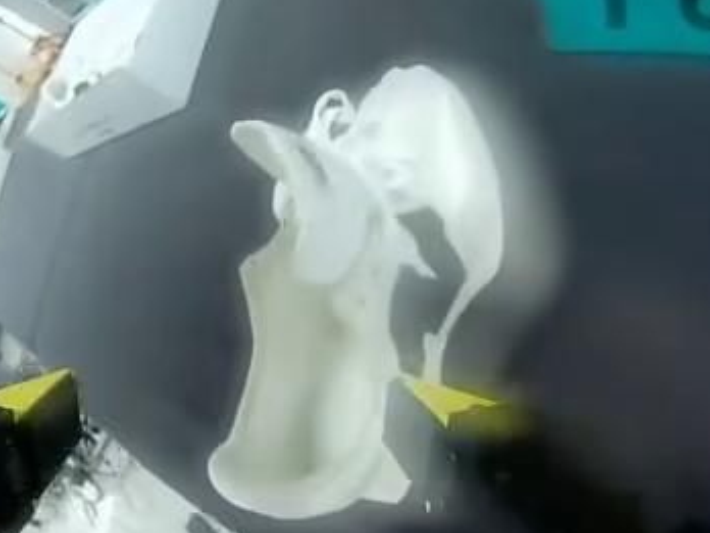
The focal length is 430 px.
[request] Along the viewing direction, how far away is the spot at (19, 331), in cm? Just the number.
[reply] 58.3
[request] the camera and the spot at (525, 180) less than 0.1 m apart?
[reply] No
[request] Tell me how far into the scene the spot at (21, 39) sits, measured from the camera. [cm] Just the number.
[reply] 319.0
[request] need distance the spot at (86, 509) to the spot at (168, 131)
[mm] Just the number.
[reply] 1857
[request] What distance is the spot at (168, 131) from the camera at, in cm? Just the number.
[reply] 49.2
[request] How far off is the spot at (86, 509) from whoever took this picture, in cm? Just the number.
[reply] 145.1
